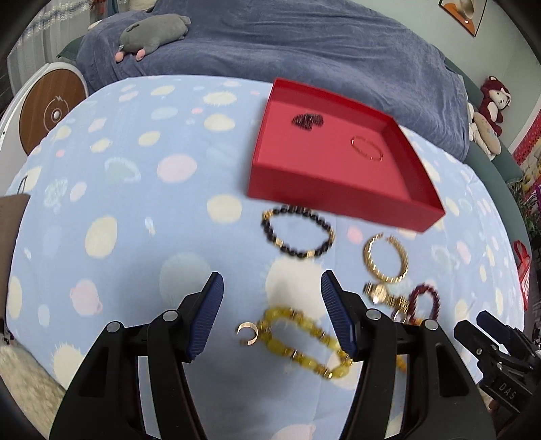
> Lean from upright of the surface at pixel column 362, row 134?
Approx. 89°.
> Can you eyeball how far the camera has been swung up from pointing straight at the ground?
Approx. 34°.
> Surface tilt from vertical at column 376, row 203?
Approx. 2°.
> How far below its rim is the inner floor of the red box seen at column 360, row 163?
Approx. 48 millimetres.
